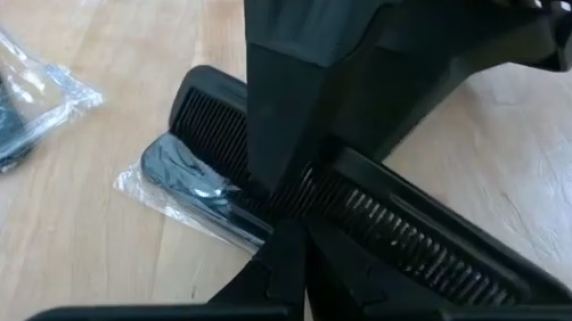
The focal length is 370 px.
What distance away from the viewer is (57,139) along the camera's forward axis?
4.07 inches

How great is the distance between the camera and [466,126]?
133mm

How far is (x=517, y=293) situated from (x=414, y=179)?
42 mm

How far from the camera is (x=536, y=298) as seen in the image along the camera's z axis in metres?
0.089

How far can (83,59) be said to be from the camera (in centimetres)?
11.9

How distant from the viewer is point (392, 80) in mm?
103

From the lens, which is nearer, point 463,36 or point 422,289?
point 422,289

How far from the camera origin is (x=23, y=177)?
0.096 m

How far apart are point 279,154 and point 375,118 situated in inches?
1.28

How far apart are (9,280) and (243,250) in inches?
2.22

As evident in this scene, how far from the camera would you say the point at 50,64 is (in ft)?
0.380

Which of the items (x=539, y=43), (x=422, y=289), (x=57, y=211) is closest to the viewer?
(x=422, y=289)

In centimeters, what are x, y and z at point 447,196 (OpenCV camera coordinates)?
(5.1, 1.1, 11.9)

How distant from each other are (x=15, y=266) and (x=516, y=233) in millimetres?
139

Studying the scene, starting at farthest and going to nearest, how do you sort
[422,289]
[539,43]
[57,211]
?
[539,43] → [57,211] → [422,289]

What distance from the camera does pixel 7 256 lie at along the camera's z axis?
0.086 metres

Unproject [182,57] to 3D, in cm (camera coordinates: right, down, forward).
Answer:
(-3.6, -3.6, 12.6)

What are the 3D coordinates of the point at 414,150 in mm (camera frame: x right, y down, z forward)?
(43, -3, 126)

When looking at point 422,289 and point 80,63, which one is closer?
point 422,289

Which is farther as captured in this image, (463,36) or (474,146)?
(474,146)

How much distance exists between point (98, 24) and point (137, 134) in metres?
0.050

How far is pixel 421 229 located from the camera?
0.095 m
